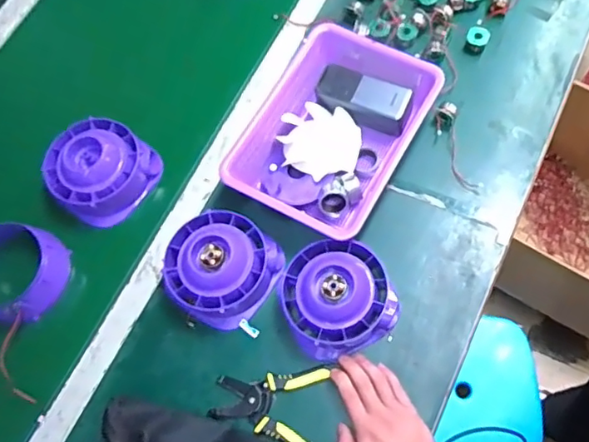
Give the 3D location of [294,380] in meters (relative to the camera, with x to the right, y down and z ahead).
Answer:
(0.002, 0.191, 0.645)

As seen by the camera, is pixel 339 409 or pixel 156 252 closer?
pixel 339 409

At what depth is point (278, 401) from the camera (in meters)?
0.646

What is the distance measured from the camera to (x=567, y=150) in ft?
4.454

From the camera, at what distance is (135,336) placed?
2.339 ft

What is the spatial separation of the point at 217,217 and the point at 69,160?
0.707ft

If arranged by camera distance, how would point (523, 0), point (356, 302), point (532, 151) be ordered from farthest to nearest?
point (523, 0)
point (532, 151)
point (356, 302)

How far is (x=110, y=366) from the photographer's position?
69.9cm

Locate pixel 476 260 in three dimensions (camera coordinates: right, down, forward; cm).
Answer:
(23.3, 5.0, 66.8)

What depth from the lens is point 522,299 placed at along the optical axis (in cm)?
131.6

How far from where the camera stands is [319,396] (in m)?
0.636

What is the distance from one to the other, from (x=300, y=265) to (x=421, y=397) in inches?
8.34

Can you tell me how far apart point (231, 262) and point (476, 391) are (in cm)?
50.6

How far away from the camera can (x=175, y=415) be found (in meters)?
0.641

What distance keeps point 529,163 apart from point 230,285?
0.422m

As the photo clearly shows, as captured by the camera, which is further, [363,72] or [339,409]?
[363,72]

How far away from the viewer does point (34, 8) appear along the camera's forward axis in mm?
917

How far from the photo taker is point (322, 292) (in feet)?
2.080

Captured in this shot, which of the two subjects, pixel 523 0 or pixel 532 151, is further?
pixel 523 0

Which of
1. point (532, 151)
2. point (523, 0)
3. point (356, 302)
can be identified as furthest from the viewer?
point (523, 0)

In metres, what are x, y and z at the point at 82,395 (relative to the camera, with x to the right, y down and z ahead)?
(-0.254, 0.214, 0.691)

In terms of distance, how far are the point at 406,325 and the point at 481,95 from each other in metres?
0.346

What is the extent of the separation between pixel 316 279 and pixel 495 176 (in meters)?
0.283
